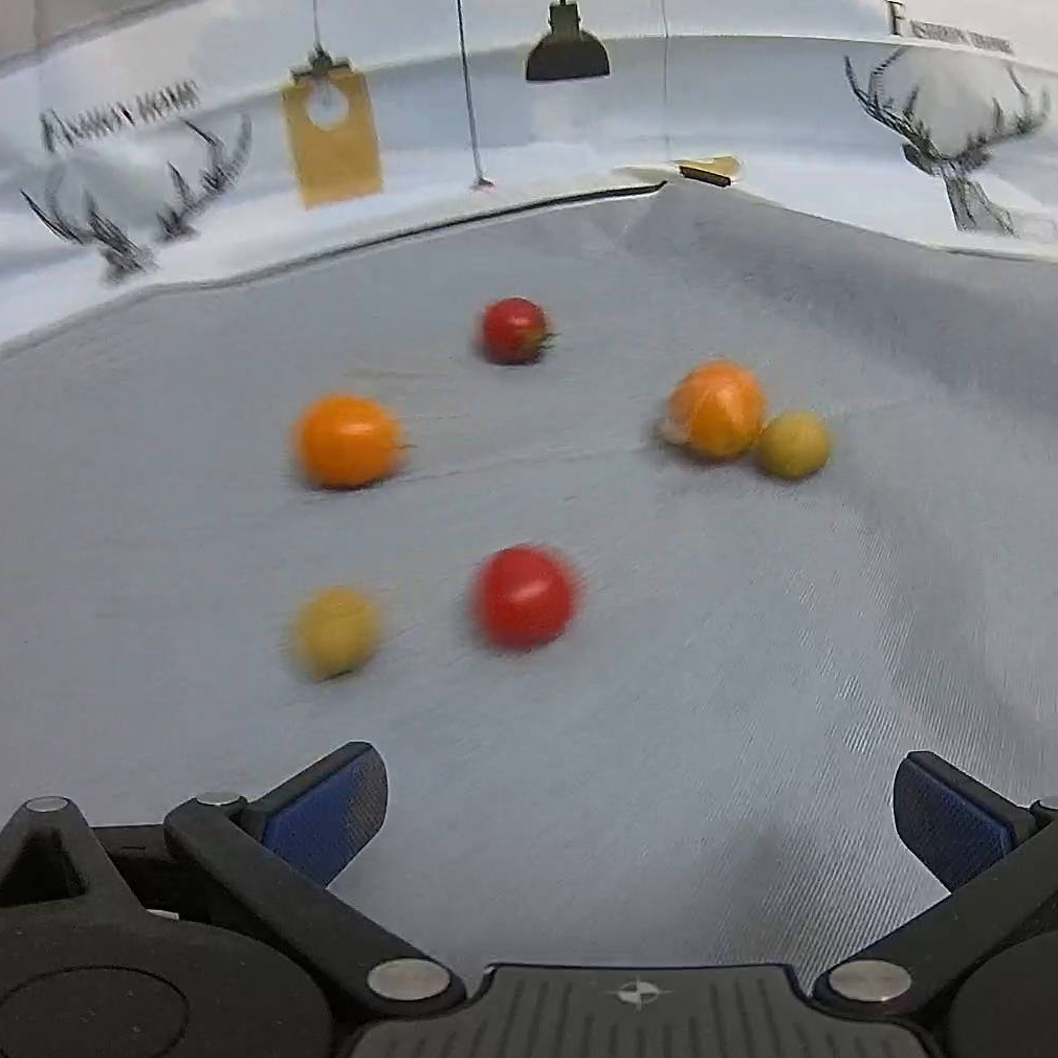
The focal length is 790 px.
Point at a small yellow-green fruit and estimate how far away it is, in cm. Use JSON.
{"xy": [793, 443], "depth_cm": 28.6}
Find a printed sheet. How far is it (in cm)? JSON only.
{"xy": [649, 108], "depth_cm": 48.0}
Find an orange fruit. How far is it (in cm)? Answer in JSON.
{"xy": [346, 440], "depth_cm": 26.7}
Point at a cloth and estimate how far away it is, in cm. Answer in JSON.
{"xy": [859, 653], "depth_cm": 22.9}
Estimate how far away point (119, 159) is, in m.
0.40
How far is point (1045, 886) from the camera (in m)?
0.07
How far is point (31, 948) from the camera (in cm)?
4.8
